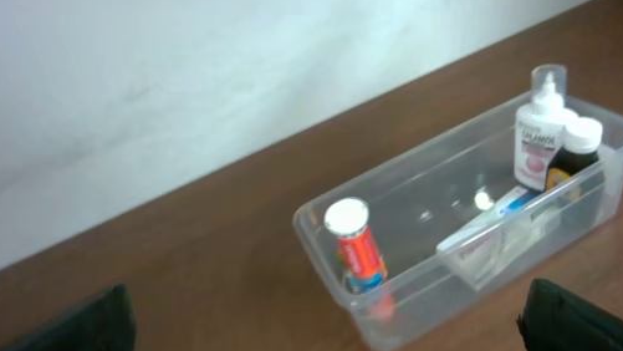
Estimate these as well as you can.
**Question:** Please tell me the depth of point (503, 311) as seen from the camera.
A: 36.0 cm
B: 19.8 cm
**Answer:** A

**Question:** Out of point (460, 13) and point (595, 189), which is closer in?
A: point (460, 13)
B: point (595, 189)
**Answer:** B

**Question:** What's the depth to point (614, 239)?
A: 134.0 cm
B: 37.9 cm
C: 71.3 cm
D: 251.8 cm
**Answer:** B

**Question:** Tell me the distance from the camera to point (119, 283).
A: 272.2 cm
B: 54.4 cm
C: 159.2 cm
D: 93.1 cm
**Answer:** B

